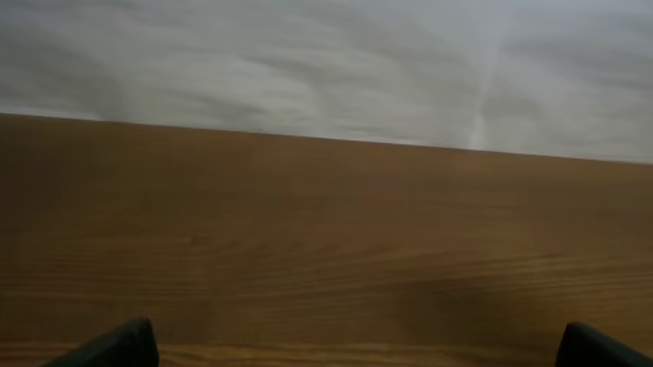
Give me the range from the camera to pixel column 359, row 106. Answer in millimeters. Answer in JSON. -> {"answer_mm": 621}
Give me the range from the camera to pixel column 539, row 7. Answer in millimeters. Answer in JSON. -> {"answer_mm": 552}
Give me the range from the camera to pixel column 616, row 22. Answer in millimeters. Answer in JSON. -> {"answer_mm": 560}
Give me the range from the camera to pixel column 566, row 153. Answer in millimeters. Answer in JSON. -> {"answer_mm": 660}
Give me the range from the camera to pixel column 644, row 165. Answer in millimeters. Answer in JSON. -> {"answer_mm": 662}
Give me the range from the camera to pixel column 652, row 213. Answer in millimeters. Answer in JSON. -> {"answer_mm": 522}
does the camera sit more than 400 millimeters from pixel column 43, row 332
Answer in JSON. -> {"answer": false}
